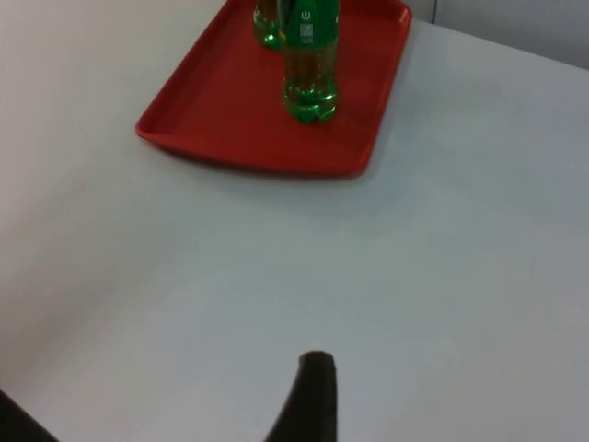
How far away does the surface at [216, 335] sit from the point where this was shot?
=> 0.449 metres from the camera.
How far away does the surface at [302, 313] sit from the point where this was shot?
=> 0.459 metres from the camera.
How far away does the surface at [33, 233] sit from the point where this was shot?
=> 0.535 metres from the camera.
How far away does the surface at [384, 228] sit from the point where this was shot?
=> 0.518 metres from the camera.
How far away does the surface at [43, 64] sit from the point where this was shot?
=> 0.737 metres from the camera.
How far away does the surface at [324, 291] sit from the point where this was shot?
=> 0.473 metres from the camera.
